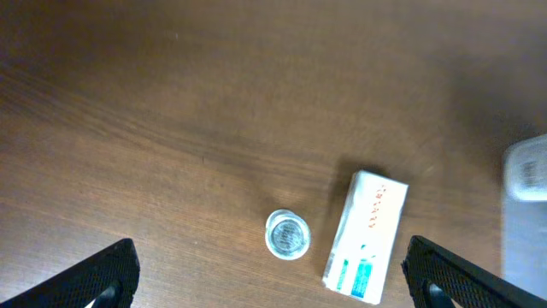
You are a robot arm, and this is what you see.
measured depth of the spot at (244, 220) ... 30.9 cm
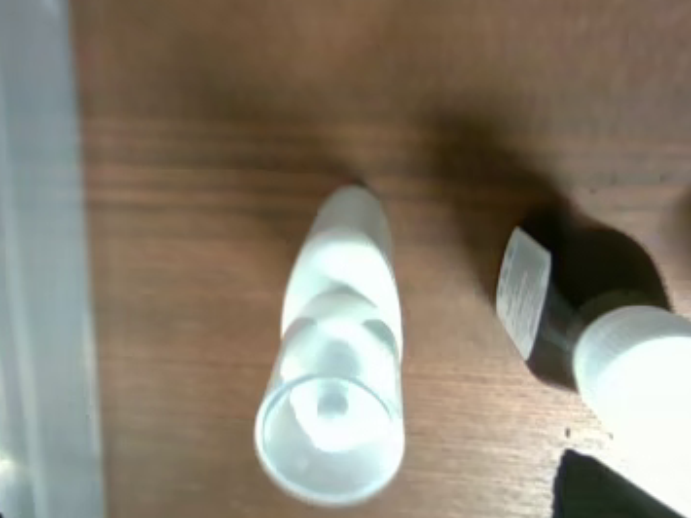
measured depth of the spot at (255, 380) ... 27.7 cm
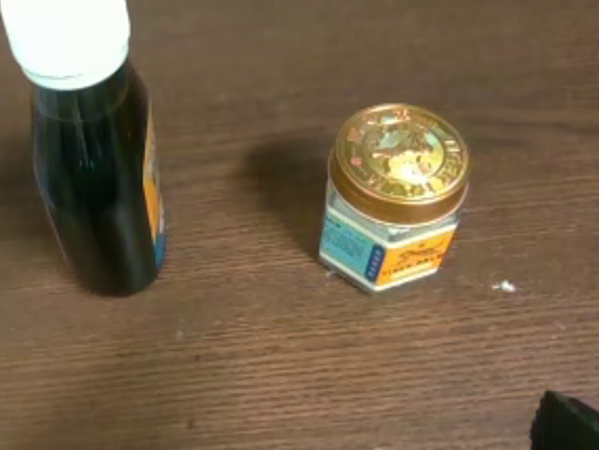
measured depth of the spot at (1, 99) ... 28.4 cm
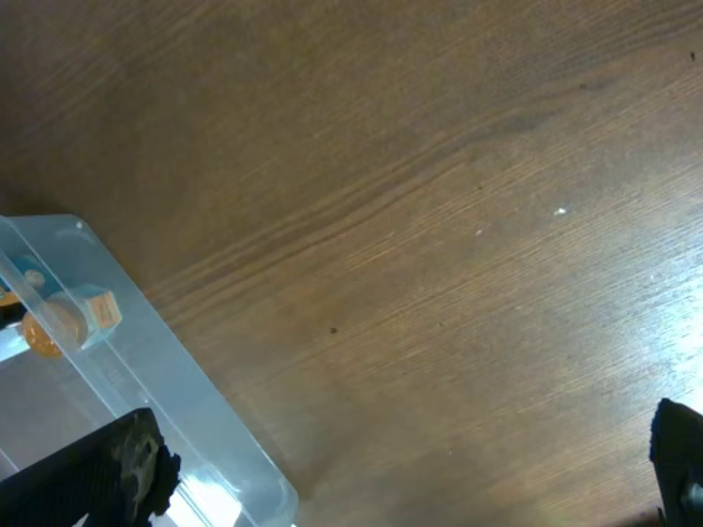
measured depth of the spot at (355, 346) ... 35.8 cm
